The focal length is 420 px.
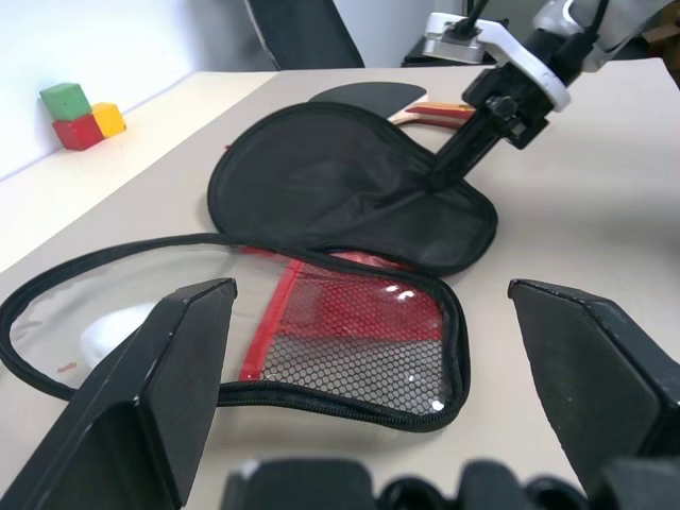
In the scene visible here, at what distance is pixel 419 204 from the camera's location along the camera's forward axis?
365mm

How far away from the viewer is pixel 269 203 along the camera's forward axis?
38.6 cm

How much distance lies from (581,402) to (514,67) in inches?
10.65

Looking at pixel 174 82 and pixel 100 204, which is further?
pixel 174 82

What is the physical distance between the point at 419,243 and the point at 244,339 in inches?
5.84

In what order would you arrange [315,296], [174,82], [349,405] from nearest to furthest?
1. [349,405]
2. [315,296]
3. [174,82]

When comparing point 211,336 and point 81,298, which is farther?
point 81,298

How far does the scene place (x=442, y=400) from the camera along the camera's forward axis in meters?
0.225

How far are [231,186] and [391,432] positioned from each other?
275 mm

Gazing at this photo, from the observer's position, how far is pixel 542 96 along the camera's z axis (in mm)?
285

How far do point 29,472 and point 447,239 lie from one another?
1.006 ft

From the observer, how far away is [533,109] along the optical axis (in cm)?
29.3

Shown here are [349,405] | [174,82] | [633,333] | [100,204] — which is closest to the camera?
[633,333]

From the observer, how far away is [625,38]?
27.5cm

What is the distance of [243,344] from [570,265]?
9.25 inches

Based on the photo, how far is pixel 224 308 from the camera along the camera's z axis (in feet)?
0.324

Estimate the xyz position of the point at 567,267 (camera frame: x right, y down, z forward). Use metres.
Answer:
(0.162, 0.005, 0.298)

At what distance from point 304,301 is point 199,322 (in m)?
0.218

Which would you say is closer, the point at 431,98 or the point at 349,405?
the point at 349,405

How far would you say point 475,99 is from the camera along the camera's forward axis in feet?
0.992

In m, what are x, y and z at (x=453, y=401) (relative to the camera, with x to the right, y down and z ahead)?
(0.059, 0.075, 0.222)

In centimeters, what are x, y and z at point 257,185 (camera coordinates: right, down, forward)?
(-7.9, -7.1, 40.1)

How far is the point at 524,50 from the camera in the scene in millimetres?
278
